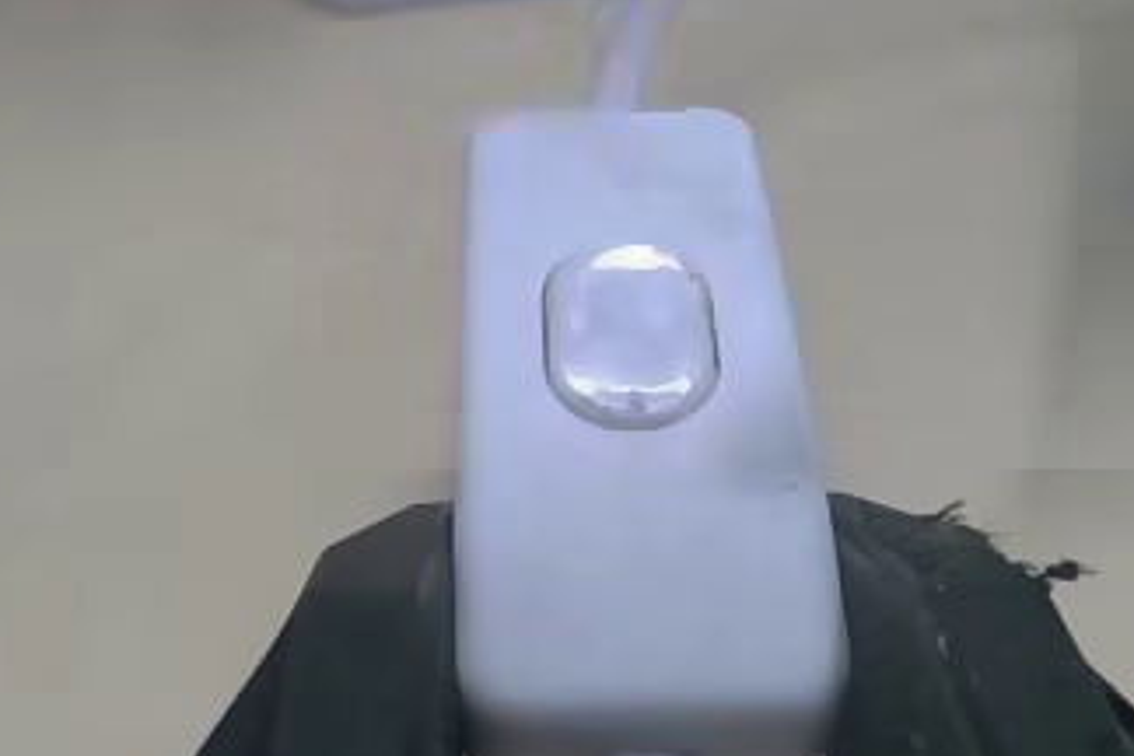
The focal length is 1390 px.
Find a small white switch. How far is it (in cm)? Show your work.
Location: (631, 351)
Edges: (549, 343), (713, 332)
Size in pixels = sqrt((713 - 549)**2 + (343 - 332)**2) = 164 px
True size ~ 1.1 cm
Distance = focal length * true size / size in pixels = 1390 * 1.1 / 164 = 9.3 cm
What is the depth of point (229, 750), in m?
0.07
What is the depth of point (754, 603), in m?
0.08
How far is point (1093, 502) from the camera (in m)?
0.17
